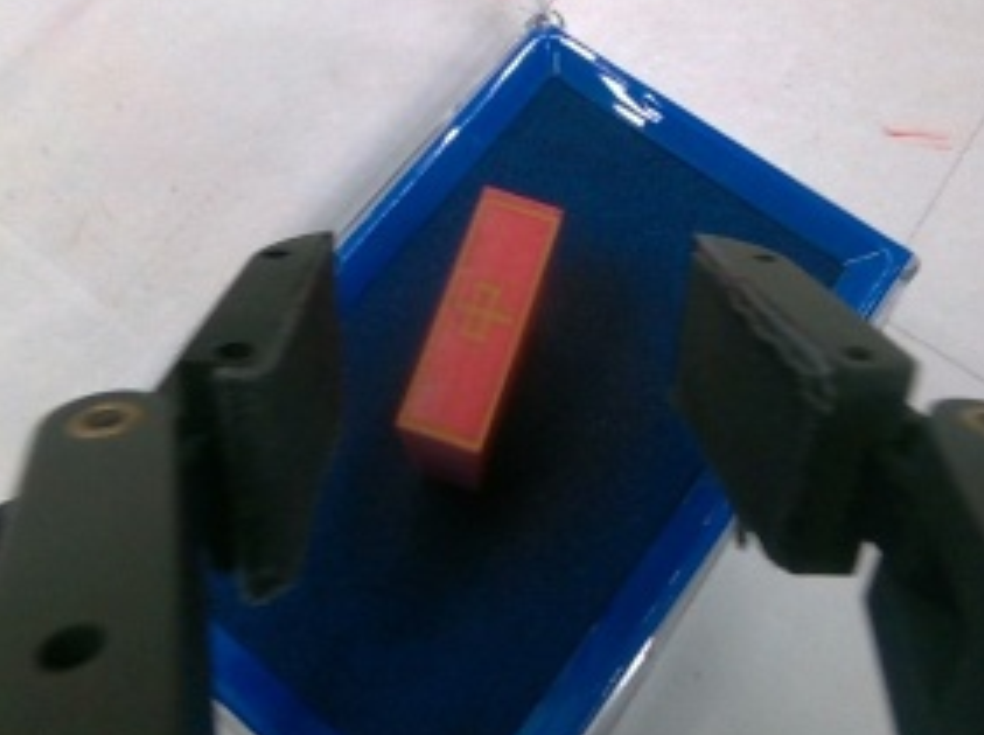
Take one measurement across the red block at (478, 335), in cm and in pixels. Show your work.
True size ≈ 1.1 cm
Opposite edges: (430, 320), (520, 349)
Apparent size = √((520 - 430)² + (349 - 320)²) = 95 px
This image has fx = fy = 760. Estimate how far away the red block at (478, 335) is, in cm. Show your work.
Distance = focal length · true size / apparent size = 760 · 1.1 / 95 = 8.8 cm
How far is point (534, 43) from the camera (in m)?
0.15
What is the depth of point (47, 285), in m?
0.16
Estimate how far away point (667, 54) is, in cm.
16.5
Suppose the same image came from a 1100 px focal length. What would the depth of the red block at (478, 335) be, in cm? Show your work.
Distance = focal length · true size / apparent size = 1100 · 1.1 / 95 = 12.7 cm
